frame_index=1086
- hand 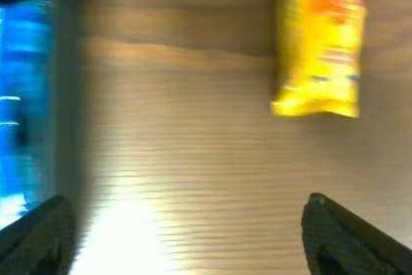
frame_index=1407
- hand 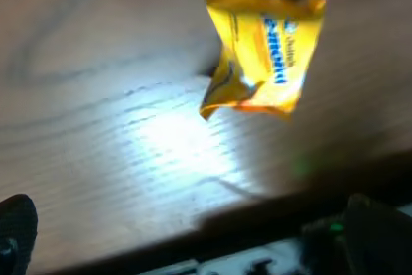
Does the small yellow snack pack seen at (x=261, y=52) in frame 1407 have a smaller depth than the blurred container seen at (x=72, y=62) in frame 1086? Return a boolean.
true
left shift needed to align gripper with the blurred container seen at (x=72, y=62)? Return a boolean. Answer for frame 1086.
true
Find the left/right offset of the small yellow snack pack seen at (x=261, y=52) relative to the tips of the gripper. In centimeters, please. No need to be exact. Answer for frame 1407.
4 to the right
